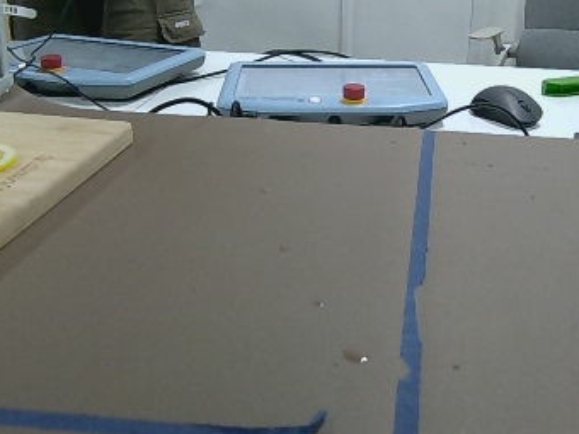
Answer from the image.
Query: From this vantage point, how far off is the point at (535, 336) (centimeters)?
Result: Depth: 38.2 centimeters.
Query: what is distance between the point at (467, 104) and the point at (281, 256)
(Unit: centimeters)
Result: Around 62.3 centimeters.
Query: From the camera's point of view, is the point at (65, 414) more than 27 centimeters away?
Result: Yes
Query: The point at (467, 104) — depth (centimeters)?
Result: It's about 101.2 centimeters away.
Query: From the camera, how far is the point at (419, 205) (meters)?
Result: 0.525 meters from the camera.
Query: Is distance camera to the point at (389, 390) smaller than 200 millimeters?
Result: No
